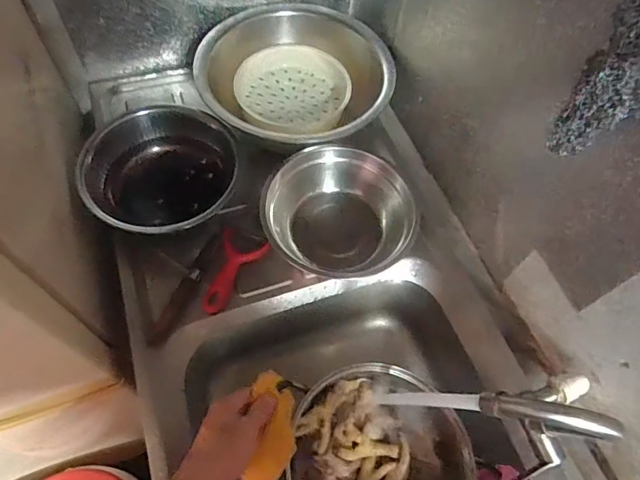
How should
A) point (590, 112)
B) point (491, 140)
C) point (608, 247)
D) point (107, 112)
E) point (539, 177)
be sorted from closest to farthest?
point (590, 112)
point (608, 247)
point (539, 177)
point (491, 140)
point (107, 112)

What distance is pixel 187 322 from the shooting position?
0.654 meters

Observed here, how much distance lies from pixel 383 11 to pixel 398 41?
0.080 m

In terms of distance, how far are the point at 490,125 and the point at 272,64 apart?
0.489 m

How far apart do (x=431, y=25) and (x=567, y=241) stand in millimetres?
380

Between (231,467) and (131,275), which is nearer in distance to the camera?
(231,467)

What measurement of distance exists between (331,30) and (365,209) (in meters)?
0.344

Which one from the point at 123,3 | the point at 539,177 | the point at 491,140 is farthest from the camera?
the point at 123,3

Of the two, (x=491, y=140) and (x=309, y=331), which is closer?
(x=491, y=140)

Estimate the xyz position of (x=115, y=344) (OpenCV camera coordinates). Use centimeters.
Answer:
(-31.7, 16.2, 69.1)

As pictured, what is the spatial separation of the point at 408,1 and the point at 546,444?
0.664 m

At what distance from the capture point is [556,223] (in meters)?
0.537

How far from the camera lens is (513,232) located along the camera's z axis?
0.623 metres

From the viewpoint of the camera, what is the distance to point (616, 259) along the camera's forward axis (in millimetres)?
467

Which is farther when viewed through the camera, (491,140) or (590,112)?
(491,140)

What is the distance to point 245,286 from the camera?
0.682 m

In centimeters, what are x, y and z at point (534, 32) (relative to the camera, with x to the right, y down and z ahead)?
(23.6, -22.8, 49.5)

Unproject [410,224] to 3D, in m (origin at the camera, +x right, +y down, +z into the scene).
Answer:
(0.137, -0.023, 0.683)

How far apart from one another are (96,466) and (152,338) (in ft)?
1.932

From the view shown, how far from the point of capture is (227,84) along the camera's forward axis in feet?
2.625

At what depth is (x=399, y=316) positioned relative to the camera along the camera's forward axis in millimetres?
813

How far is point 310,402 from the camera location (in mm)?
560

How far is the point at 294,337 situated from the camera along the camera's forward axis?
793 millimetres
